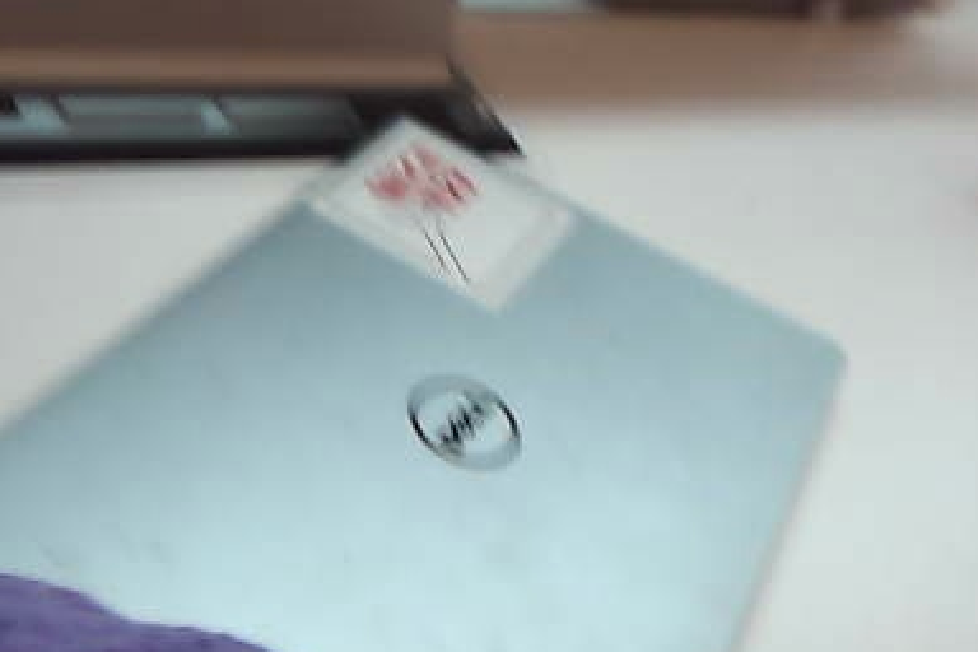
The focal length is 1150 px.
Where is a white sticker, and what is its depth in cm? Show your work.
Position in the image: (413, 192)
Edges: (353, 160), (541, 263)
Apparent span = sqrt((541 - 353)**2 + (263 - 160)**2) = 214 px
Actual span ~ 9.4 cm
Depth = focal length * actual span / apparent span = 1150 * 9.4 / 214 = 50.5 cm
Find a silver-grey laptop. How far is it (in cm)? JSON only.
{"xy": [497, 510], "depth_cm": 38.6}
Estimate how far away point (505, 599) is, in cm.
36.1
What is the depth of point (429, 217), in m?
0.491
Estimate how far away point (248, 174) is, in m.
0.515
